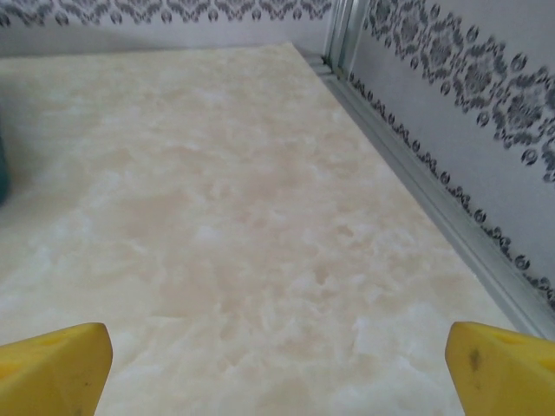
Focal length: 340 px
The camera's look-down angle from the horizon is 48°.
